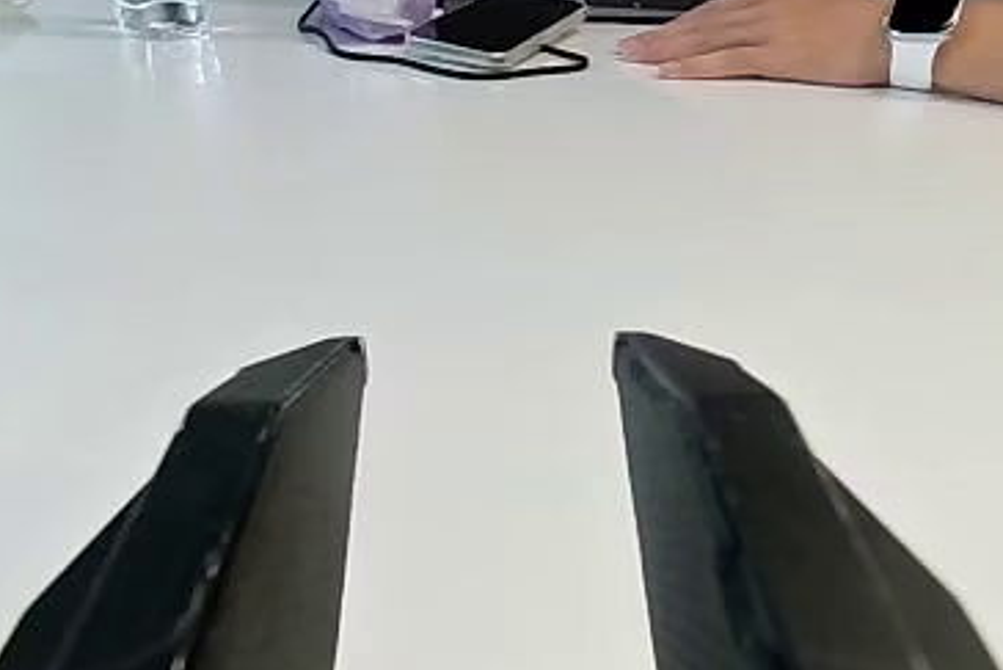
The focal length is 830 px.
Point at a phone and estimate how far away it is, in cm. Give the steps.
Location: (538, 15)
Opposite edges: (417, 28), (574, 28)
Size in the image = 574 − 417 = 157 px
Actual size ≈ 11.5 cm
Depth = focal length × actual size / size in the image = 830 × 11.5 / 157 = 60.8 cm
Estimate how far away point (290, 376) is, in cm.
8.2
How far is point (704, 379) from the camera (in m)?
0.08
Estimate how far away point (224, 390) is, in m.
0.08
